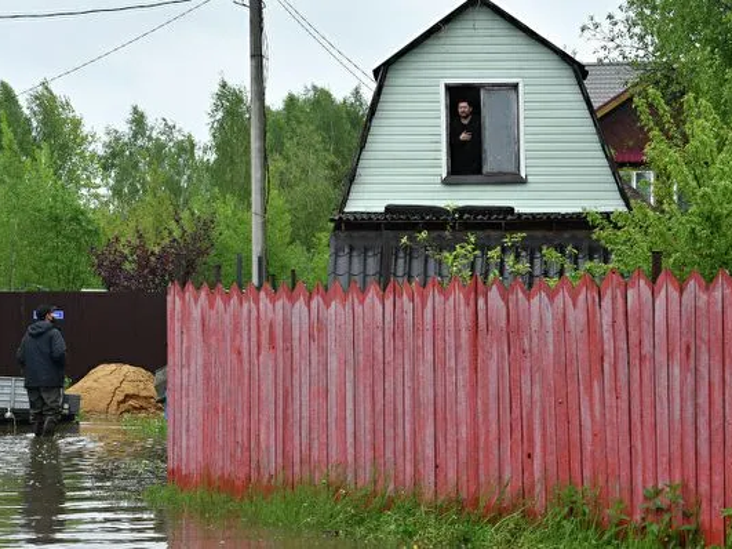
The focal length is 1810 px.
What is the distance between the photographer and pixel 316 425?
44.3 ft

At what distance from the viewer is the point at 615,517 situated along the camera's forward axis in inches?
456

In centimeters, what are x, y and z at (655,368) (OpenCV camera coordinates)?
(184, 60, 1151)

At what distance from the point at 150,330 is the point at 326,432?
18892mm

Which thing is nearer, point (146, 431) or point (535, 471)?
point (535, 471)

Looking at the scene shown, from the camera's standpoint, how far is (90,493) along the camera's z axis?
52.8ft

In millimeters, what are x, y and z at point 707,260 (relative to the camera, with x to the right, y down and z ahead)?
(2554, -108, 13547)

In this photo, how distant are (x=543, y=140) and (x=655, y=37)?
10415mm

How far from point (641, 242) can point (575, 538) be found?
3.29m

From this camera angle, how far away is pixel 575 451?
11.9 meters

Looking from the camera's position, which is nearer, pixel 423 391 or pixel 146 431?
pixel 423 391

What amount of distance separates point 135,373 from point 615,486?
1876 centimetres

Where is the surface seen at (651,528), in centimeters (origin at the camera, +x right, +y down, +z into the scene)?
(177, 158, 1127)

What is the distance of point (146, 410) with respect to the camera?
94.5ft

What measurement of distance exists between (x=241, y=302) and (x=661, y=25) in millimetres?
21286

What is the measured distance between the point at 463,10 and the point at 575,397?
14300 mm

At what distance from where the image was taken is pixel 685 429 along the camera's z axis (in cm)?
1139

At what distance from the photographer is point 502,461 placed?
12.3m

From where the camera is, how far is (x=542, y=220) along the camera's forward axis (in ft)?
80.6

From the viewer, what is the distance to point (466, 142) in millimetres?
25530

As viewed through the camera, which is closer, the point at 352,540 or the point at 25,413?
the point at 352,540

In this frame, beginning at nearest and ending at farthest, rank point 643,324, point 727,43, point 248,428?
1. point 643,324
2. point 248,428
3. point 727,43

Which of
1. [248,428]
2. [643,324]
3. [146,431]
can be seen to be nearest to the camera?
[643,324]
